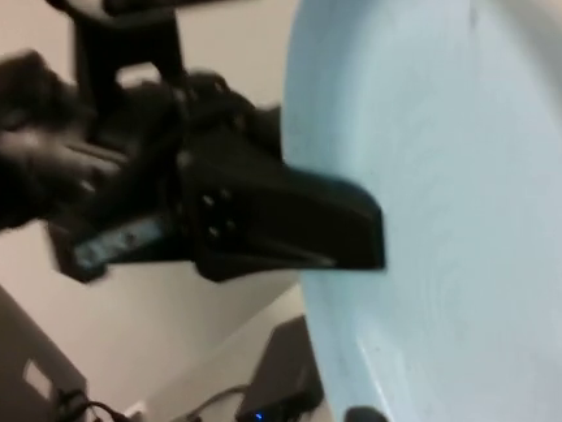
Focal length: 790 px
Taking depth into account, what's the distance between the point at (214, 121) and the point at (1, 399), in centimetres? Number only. 71
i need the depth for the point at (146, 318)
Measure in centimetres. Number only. 145
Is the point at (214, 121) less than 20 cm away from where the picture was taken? no
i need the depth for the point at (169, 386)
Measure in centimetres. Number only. 131
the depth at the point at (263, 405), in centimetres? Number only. 97
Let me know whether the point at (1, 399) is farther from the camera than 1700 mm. no
